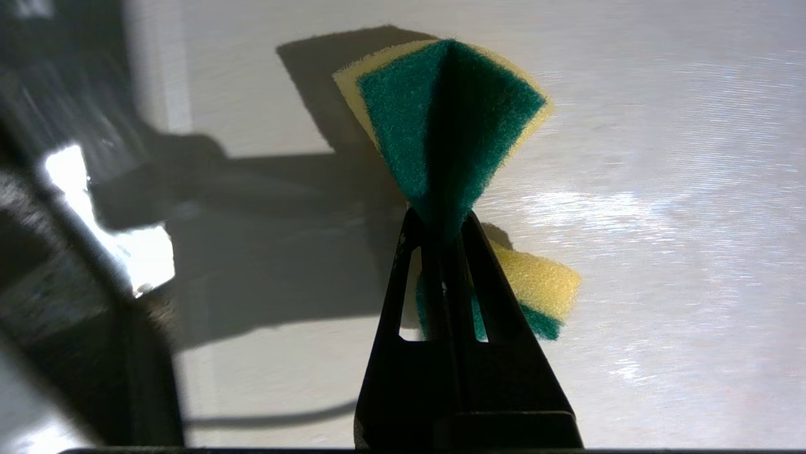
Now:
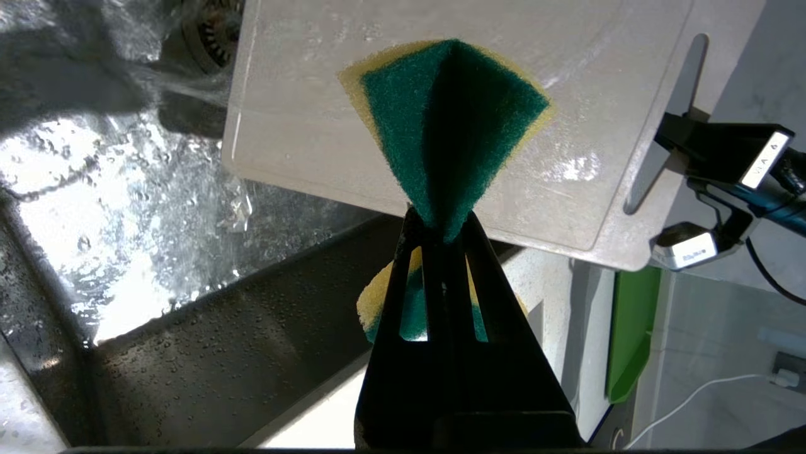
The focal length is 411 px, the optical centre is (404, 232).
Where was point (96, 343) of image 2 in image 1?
[135, 292]
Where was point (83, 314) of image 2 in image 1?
[119, 263]
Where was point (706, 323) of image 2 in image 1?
out of view
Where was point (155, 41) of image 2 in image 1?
out of view
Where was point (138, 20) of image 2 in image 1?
out of view
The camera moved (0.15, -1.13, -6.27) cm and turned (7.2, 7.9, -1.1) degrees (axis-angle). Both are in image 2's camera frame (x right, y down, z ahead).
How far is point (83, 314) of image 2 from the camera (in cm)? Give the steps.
Same point in image 1: (119, 263)
Lens distortion: small
Without the rotation = (119, 263) rotated by (-7.2, -7.9, 1.1) degrees = (18, 316)
Disparity in x = 18 − 83 = -65 px
Pixels from centre = 18 − 404 = -386 px
Depth = (focal length × move right − pixels from centre × move ahead) ÷ disparity = (411 × 0.15 − (-386) × (-6.27)) ÷ (-65) = (61.65 − 2420.22) ÷ (-65) = -2358.57 ÷ (-65) = 36.3 cm
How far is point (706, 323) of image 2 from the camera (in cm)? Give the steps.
Same point in image 1: out of view, so can't triangulate
Estimated depth ≈ 96.0 cm
